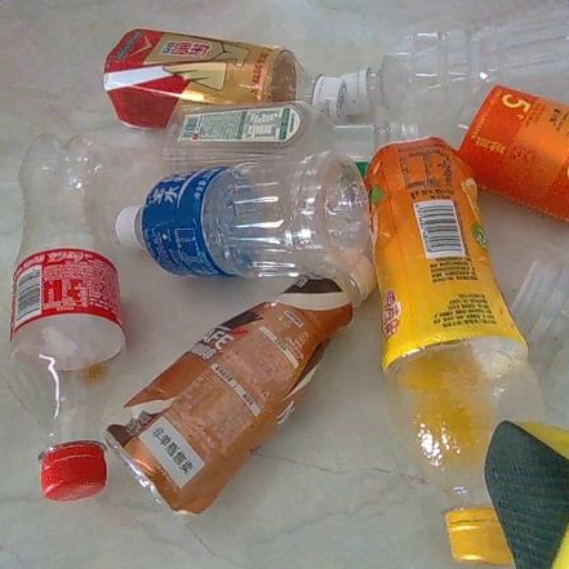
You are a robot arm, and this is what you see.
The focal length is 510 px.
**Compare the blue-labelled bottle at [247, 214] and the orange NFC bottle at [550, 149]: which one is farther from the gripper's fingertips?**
the orange NFC bottle

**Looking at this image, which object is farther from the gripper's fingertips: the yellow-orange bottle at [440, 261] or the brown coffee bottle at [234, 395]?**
the yellow-orange bottle

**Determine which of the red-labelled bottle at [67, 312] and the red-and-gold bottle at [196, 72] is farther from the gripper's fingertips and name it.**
the red-and-gold bottle

